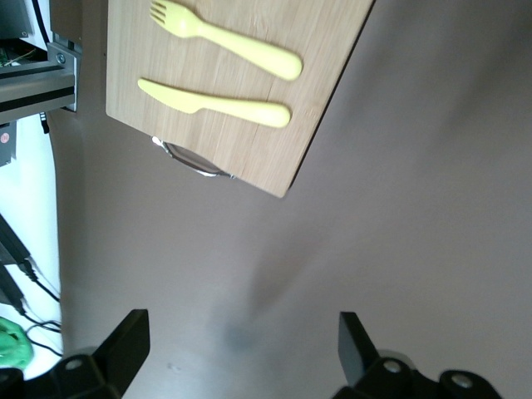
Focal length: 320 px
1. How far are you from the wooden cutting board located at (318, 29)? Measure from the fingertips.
24 cm.
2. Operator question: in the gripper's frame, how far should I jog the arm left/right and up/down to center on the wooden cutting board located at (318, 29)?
6 cm right / 19 cm up.
